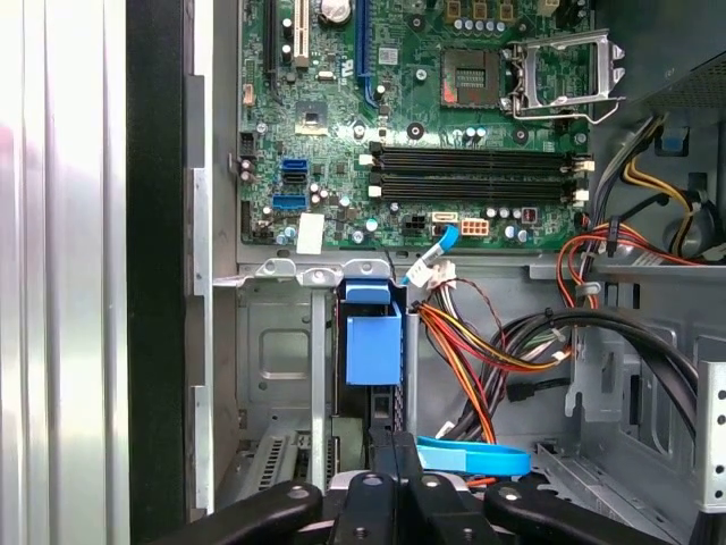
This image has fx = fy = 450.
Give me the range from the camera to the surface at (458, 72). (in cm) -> Roughly 30.8 centimetres from the viewpoint.
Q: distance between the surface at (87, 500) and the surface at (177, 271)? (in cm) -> 27.4 centimetres or so.
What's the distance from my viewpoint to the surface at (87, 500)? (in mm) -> About 321 millimetres from the camera.
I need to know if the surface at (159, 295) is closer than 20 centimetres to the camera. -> Yes.
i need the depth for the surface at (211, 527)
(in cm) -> 8.8 centimetres or so.
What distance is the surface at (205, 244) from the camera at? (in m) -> Approximately 0.156 metres.
